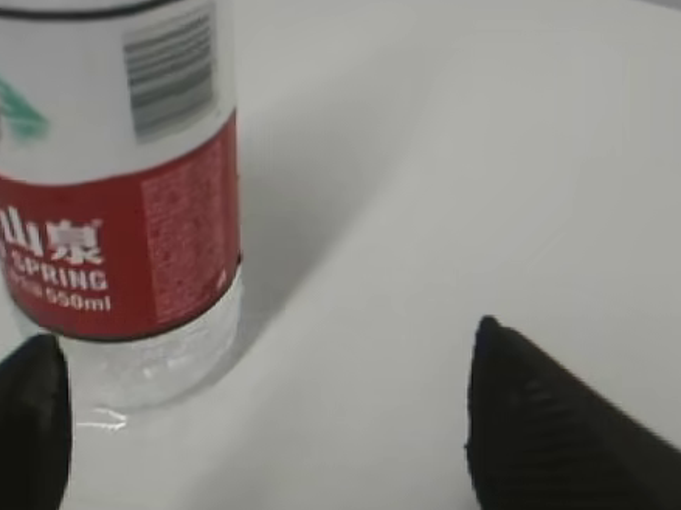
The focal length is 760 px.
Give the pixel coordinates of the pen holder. Not in frame.
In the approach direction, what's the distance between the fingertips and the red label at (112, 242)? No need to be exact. 2 inches.
